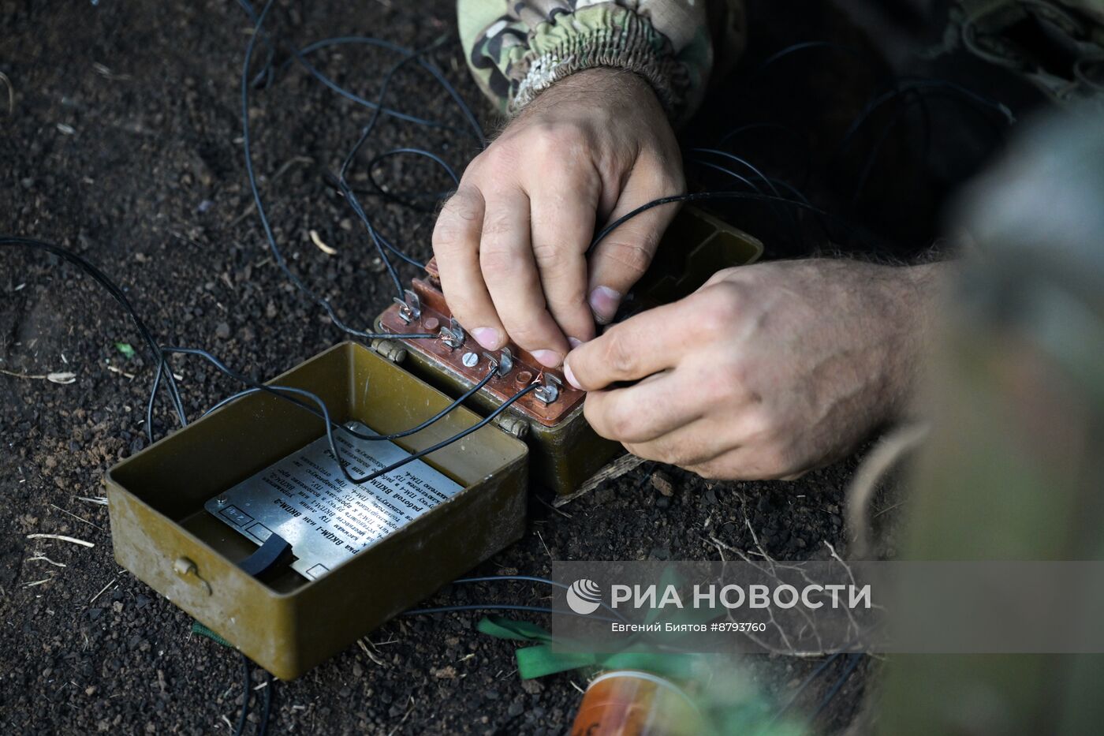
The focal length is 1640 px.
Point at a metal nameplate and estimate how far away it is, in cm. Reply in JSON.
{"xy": [333, 499], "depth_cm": 75.0}
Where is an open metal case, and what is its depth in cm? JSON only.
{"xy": [380, 404], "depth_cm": 78.3}
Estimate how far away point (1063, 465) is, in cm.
48.6
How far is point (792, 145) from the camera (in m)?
1.049
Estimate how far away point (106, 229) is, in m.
0.925
